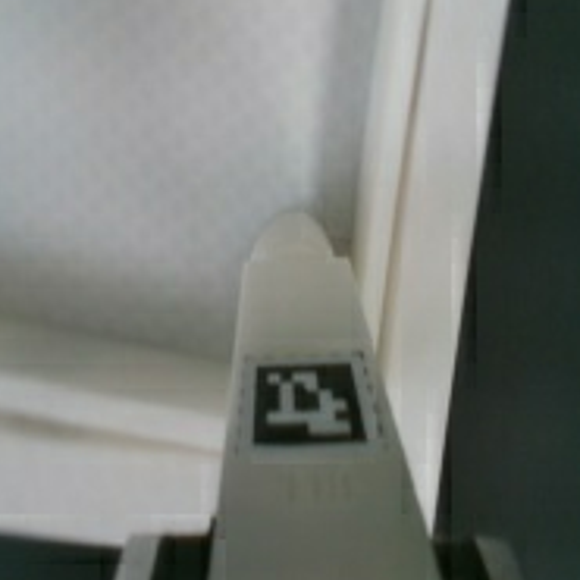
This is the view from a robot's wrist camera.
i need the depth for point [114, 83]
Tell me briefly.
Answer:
Maybe 162 mm.
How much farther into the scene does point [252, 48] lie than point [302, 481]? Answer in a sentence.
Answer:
That's about 87 mm.
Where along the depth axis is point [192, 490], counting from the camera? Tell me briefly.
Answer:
Depth: 160 mm.
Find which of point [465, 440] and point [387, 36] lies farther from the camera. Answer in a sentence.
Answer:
Point [465, 440] is further.
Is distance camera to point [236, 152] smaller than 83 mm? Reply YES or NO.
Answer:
NO
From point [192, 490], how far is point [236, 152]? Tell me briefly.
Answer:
Around 65 mm, point to point.
